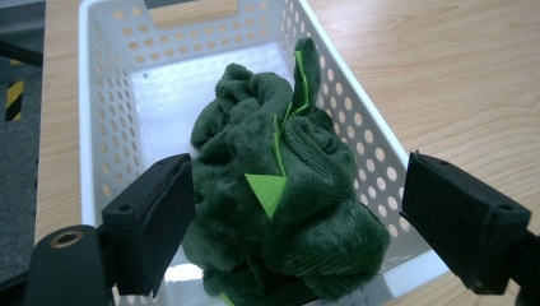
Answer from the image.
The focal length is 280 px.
So how far away from us is the basket at (96,115) in this picture?
(a) 435 millimetres (b) 172 millimetres (c) 108 millimetres (d) 273 millimetres
Answer: b
What's the 3D distance the cloth at (280,211) to the point at (383,14)?
(a) 78 millimetres (b) 38 millimetres (c) 329 millimetres (d) 160 millimetres
Answer: c
Estimate the distance between the camera and the cloth at (280,211).
(a) 75 millimetres (b) 106 millimetres (c) 152 millimetres (d) 52 millimetres
Answer: b
How far off is the point at (106,236) from whoever took this picture?
(a) 90 millimetres (b) 187 millimetres (c) 130 millimetres (d) 63 millimetres
Answer: d
